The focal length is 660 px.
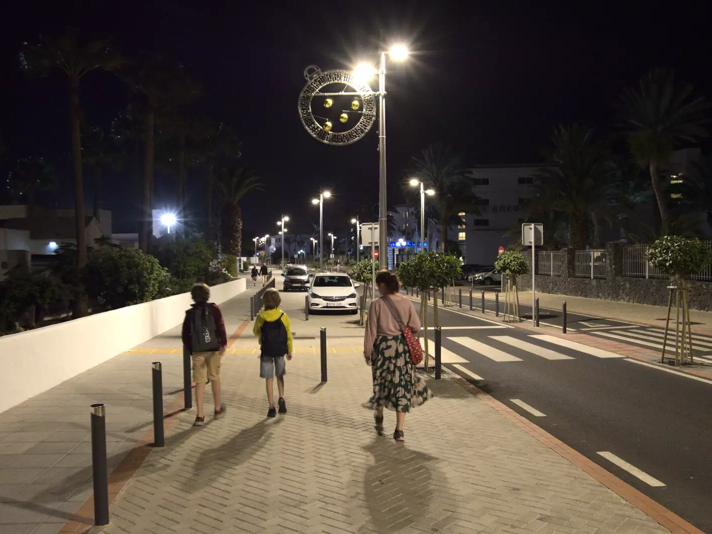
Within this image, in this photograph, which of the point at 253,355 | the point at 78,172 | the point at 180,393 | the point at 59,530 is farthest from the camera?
the point at 78,172

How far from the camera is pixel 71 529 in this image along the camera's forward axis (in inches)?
184

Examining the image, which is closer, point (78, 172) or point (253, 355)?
point (253, 355)

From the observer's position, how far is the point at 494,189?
71805mm

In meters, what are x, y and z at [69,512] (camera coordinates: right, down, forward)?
(-2.15, 1.84, 4.99)

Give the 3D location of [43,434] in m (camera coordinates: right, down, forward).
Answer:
(-3.39, 1.81, 7.21)

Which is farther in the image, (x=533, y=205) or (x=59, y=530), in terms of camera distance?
(x=533, y=205)

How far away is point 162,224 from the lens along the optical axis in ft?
216

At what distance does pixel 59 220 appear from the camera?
55815 mm

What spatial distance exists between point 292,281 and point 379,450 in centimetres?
3370

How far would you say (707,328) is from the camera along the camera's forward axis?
18.0m

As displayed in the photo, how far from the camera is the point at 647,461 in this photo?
6.35 m

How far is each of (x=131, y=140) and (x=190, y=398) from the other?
55.4m

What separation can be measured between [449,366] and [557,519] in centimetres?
741

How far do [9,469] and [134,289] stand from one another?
15202 millimetres

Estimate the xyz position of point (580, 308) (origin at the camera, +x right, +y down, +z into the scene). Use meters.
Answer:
(8.94, 1.64, 25.98)

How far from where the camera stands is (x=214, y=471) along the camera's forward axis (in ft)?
19.6

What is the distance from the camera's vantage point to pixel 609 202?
55.9 m

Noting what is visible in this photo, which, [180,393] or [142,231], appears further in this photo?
[142,231]

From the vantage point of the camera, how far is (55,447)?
670cm

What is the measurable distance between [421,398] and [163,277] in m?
17.1

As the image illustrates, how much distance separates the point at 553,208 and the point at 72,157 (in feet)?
94.4

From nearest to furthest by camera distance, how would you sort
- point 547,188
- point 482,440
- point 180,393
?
point 482,440 → point 180,393 → point 547,188
